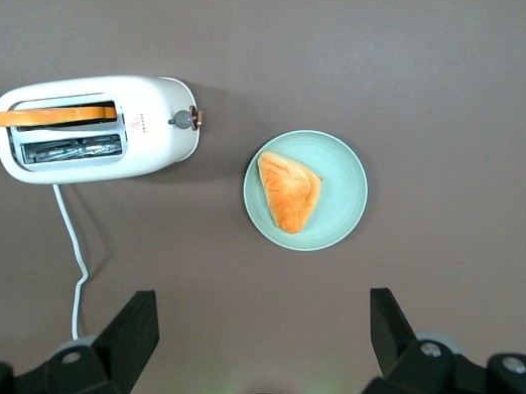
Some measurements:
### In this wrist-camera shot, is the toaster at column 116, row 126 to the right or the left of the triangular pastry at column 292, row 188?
left

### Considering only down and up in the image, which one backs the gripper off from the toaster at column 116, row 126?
down

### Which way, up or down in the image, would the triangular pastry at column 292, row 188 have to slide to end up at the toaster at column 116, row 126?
up

